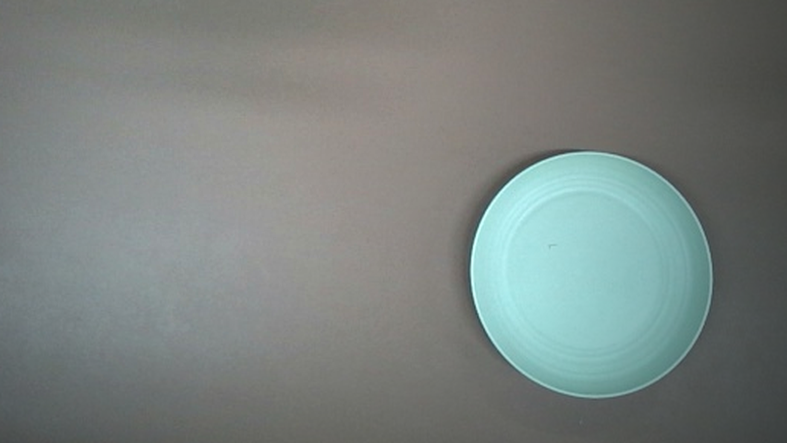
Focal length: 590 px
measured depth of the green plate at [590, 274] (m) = 0.565
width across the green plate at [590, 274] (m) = 0.227
